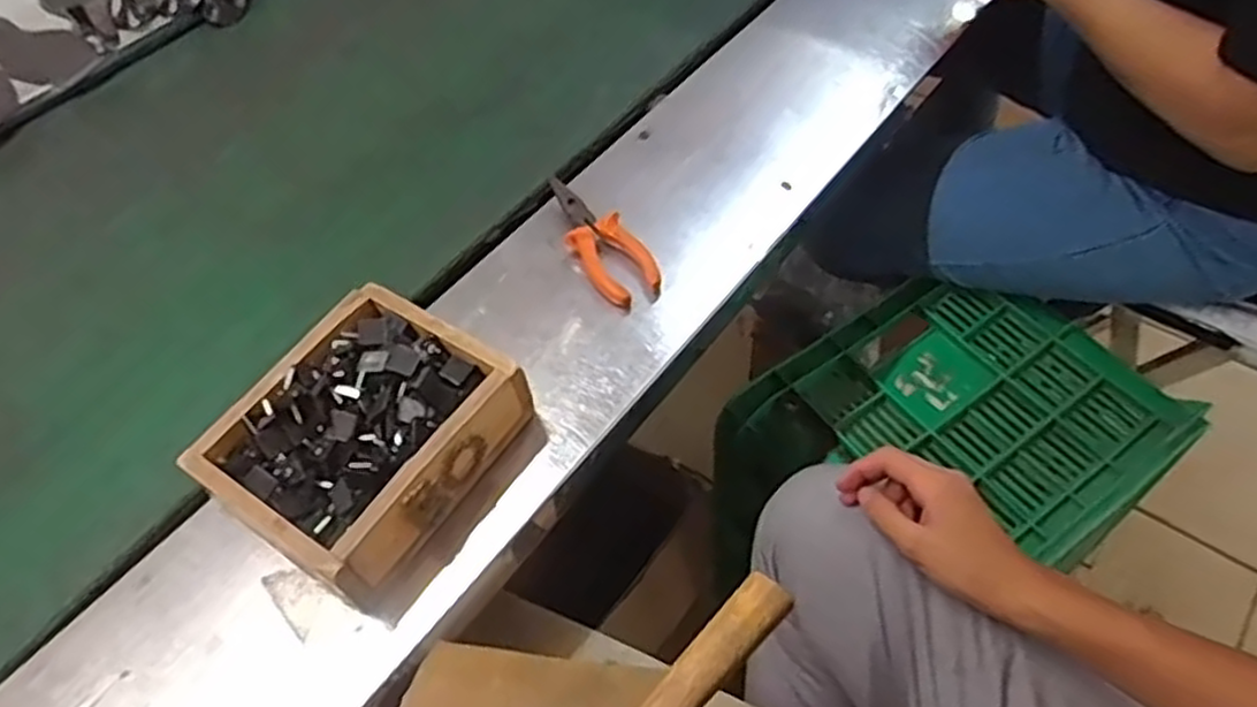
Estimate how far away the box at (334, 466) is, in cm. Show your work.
Edges: (264, 539), (470, 335)
Physical size across the line of sight ~ 20.0 cm
Apparent size = sqrt((470 - 264)**2 + (539 - 335)**2) = 290 px
Focal length ~ 810 px
Depth = focal length * physical size / apparent size = 810 * 20.0 / 290 = 55.9 cm
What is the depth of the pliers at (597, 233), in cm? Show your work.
Edges: (549, 177), (659, 296)
Physical size across the line of sight ~ 13.5 cm
Apparent size = sqrt((659 - 549)**2 + (296 - 177)**2) = 162 px
Depth = focal length * physical size / apparent size = 810 * 13.5 / 162 = 67.5 cm
